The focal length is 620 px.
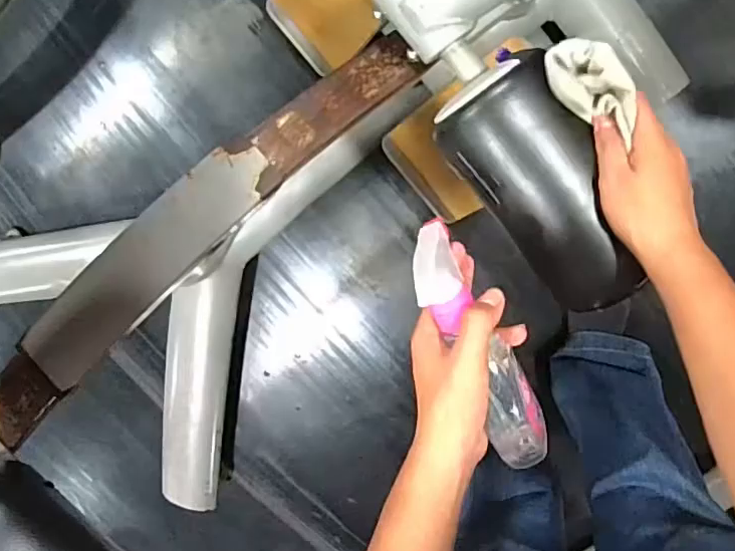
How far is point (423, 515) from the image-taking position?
0.372 metres

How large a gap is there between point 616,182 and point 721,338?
140 mm

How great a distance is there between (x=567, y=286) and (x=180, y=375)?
0.786 m

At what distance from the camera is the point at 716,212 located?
35.41 inches

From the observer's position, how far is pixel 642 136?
1.311ft

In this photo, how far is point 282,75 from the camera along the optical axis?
0.962 metres

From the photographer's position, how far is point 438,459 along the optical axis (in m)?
0.387

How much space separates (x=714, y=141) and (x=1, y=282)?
1295mm

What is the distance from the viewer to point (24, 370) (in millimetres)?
432

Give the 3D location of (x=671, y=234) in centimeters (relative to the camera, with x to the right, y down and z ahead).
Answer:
(20.3, -3.2, 38.1)

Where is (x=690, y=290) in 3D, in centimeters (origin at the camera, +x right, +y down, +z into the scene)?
(20.4, 0.6, 35.5)

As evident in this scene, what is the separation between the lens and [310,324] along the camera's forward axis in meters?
1.076

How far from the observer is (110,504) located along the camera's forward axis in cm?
129.8

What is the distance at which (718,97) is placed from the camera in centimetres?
83.0

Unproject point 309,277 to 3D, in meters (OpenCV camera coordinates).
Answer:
(-0.099, 0.002, 1.056)
